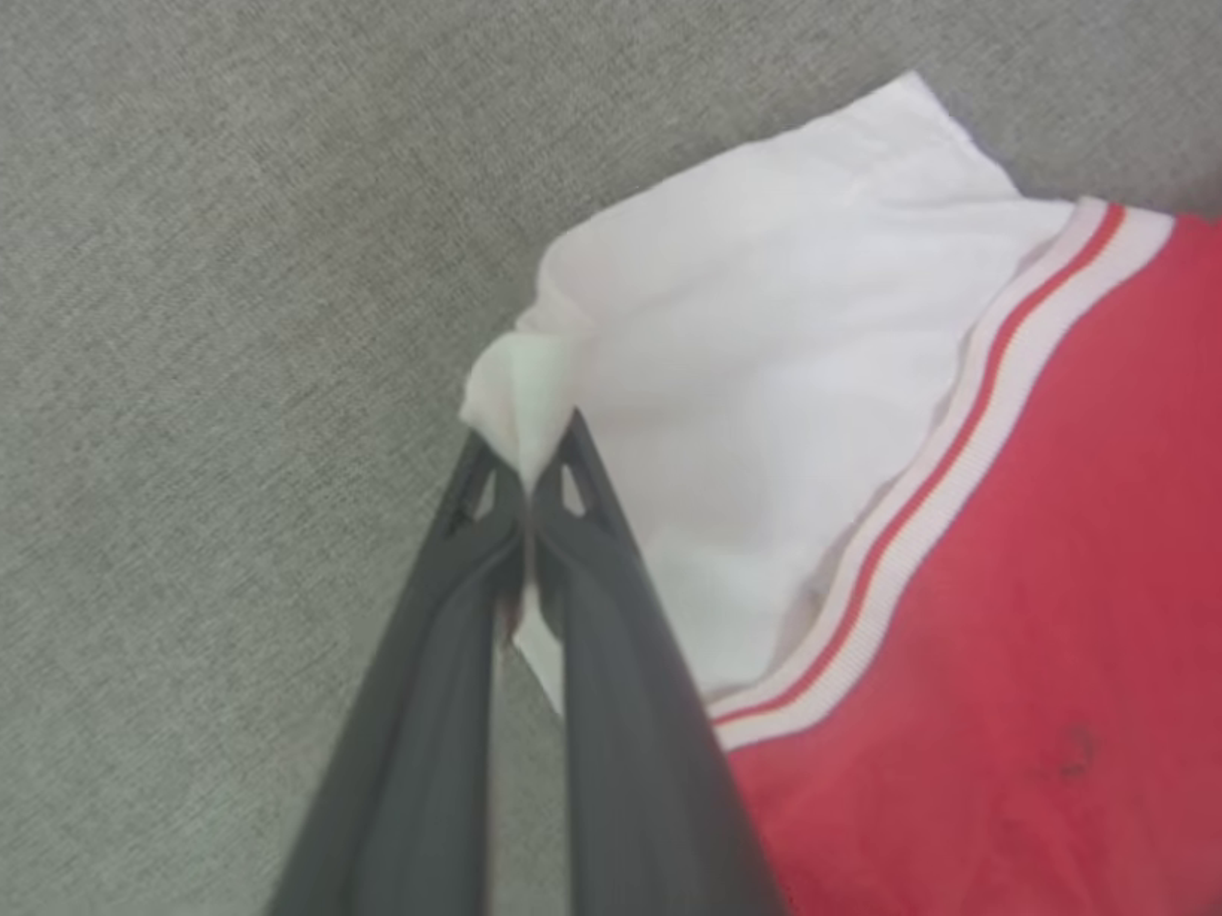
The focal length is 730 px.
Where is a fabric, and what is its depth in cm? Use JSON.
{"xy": [763, 299], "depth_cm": 15.4}
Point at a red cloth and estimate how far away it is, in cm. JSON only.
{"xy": [1186, 691], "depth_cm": 16.7}
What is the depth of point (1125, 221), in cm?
15.5
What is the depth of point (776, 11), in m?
0.156
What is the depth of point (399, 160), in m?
0.157
